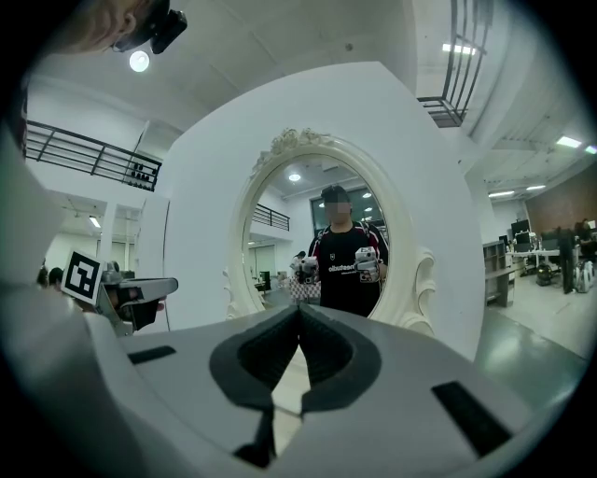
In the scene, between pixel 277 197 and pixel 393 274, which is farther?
pixel 277 197

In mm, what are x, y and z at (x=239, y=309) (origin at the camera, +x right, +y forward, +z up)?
(-199, 428, -246)

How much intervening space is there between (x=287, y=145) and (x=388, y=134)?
29.9 centimetres

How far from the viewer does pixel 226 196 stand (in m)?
0.57

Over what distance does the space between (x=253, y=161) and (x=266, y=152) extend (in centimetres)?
10.5

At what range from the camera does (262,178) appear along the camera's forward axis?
0.47 metres

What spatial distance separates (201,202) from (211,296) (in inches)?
20.89

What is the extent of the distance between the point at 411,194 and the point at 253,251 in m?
0.51

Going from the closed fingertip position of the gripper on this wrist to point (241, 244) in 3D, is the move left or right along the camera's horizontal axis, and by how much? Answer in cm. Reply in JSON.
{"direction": "left", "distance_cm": 19.8}

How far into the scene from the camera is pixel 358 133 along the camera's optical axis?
0.33 m

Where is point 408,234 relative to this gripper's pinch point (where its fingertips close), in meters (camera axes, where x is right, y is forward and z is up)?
(0.231, 0.136, 0.058)

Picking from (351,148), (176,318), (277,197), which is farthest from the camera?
(176,318)

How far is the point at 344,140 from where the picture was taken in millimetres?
323

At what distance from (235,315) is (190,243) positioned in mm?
571

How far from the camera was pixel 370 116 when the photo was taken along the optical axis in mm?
323

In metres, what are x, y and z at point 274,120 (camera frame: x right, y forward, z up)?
(-0.098, 0.495, 0.494)

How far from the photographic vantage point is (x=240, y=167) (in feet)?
1.81

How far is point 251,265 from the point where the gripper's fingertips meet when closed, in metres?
0.42

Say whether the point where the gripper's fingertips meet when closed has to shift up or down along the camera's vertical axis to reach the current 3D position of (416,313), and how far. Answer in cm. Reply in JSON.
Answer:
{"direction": "down", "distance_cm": 10.1}

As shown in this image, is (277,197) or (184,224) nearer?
(277,197)

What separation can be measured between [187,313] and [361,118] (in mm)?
1309

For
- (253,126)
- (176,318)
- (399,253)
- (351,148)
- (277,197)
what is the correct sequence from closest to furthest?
(399,253) → (351,148) → (277,197) → (253,126) → (176,318)

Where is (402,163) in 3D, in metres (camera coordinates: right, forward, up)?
(0.256, 0.275, 0.179)

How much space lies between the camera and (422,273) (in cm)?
21.9

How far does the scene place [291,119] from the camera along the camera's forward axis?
0.45 metres

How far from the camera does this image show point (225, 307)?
0.53m

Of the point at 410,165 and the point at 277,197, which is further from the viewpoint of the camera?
the point at 277,197
